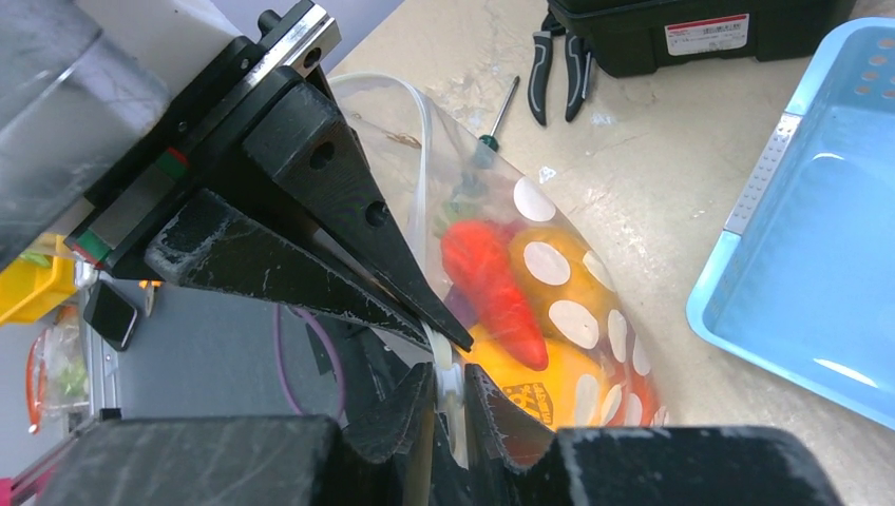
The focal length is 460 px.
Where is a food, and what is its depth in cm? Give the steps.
Location: (491, 279)
Opposite edges: (464, 220), (514, 356)
Size in the image = sqrt((514 - 464)**2 + (356 - 220)**2) = 145 px
Actual size ~ 7.0 cm
Depth = focal length * actual size / size in the image = 460 * 7.0 / 145 = 22.2 cm
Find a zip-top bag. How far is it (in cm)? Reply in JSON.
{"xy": [575, 322], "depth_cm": 23.4}
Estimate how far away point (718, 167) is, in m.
0.36
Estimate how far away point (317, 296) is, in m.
0.14
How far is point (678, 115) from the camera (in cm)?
38.6
